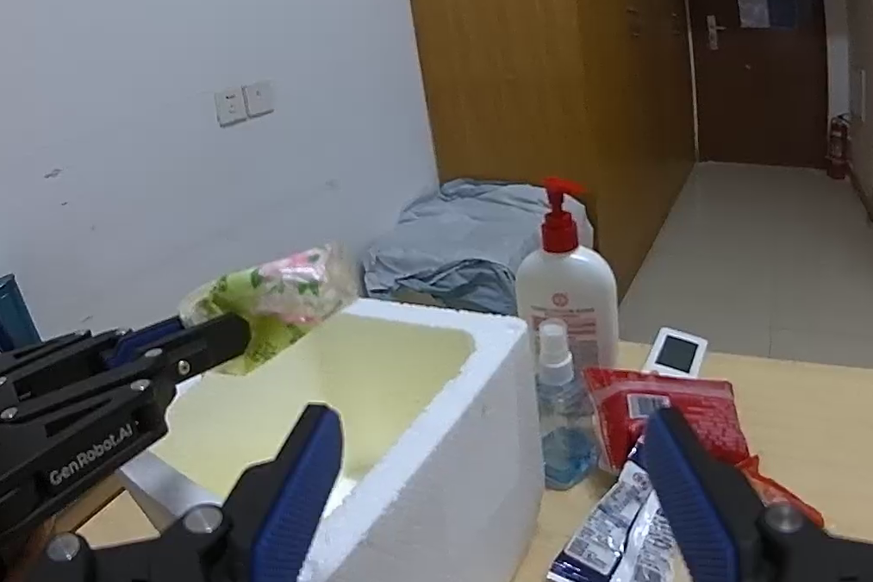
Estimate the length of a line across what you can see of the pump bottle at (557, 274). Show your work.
Real size ≈ 7.5 cm
Endpoints: (515, 277), (612, 271)
Size in pixels = √((612 − 515)² + (277 − 271)²) = 97 px
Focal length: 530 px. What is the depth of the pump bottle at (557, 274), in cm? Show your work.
Distance = focal length × real size ÷ size in pixels = 530 × 7.5 ÷ 97 = 41.0 cm
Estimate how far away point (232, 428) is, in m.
0.28
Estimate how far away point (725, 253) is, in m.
2.34
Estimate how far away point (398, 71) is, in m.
1.65
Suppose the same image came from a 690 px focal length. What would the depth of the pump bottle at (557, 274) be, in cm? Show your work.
Distance = focal length × real size ÷ size in pixels = 690 × 7.5 ÷ 97 = 53.4 cm
